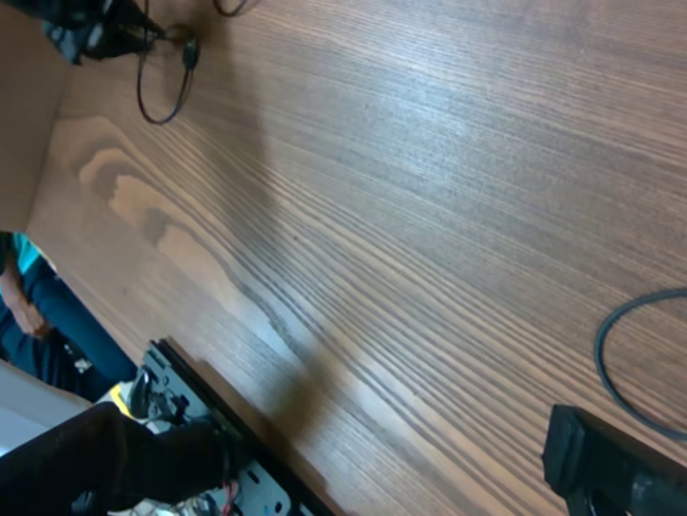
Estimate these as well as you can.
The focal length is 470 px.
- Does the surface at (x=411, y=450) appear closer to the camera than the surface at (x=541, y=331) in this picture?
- No.
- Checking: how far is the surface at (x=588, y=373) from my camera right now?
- 29.2 cm.
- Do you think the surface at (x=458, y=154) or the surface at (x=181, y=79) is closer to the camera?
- The surface at (x=458, y=154).
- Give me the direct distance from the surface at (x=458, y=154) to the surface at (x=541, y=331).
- 14.0 cm.
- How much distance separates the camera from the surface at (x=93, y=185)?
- 63.1 cm.
